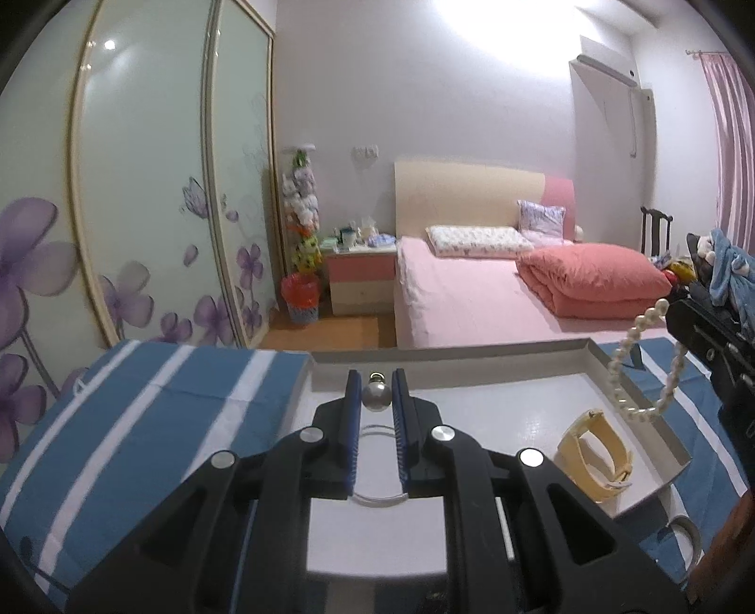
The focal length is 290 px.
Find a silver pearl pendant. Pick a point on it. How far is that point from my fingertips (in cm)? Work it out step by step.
Where the fingertips would meet: pixel (376, 383), depth ≈ 13.1 cm
Silver pearl pendant: pixel (376, 396), depth ≈ 11.7 cm
Forward = object depth - fingertip depth = 11.7 - 13.1 = -1.4 cm
Right of the fingertips ≈ 0.0 cm
Down from the fingertips ≈ 0.2 cm
Total distance = sqrt(forward^2 + right^2 + down^2) = sqrt((-1.4)^2 + 0.0^2 + 0.2^2) = 1.4 cm
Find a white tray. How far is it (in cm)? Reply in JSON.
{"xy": [472, 358], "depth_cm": 28.0}
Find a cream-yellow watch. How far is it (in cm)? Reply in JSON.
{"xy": [597, 461], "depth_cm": 16.4}
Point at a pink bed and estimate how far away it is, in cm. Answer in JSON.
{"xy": [496, 293], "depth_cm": 121.0}
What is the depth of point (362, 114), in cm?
171.8
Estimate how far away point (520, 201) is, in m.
1.847
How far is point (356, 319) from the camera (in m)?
1.927
